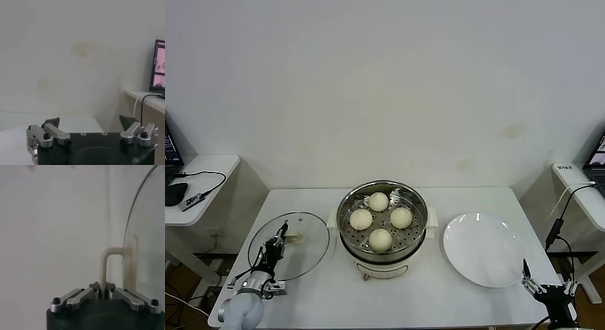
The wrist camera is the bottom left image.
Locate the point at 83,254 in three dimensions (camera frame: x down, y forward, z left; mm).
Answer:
(26, 517, -4)

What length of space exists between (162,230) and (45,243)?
0.387 m

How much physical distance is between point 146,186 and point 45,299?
1.515 feet

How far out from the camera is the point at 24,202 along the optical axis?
517 mm

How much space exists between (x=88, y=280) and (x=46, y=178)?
14.82 inches

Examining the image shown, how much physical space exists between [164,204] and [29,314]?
527 millimetres

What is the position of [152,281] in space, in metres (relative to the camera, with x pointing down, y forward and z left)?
(0.064, 0.271, -0.133)

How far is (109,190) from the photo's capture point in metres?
0.509

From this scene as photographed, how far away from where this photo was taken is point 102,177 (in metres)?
0.508

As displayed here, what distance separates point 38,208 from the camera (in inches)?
20.34

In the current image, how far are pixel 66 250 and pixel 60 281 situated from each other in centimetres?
10.8

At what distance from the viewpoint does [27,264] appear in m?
0.523

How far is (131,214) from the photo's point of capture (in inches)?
13.47

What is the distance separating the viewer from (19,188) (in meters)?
0.515

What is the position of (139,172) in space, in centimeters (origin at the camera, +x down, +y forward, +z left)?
(-15.1, 28.9, -11.3)

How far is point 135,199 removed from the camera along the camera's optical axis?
316 mm

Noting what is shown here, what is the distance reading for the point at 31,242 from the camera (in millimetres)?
520

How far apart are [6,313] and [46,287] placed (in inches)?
6.34
